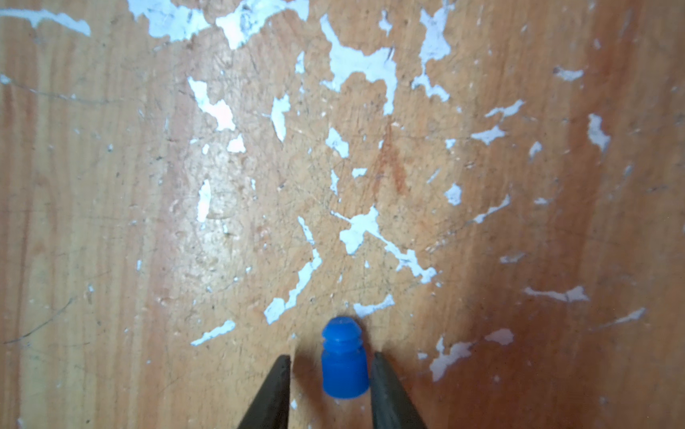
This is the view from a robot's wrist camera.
the point at 424,308 depth (from camera)	10.0 cm.
depth at the point at 153,391	10.5 cm.
viewer distance to the point at 16,179	9.8 cm.
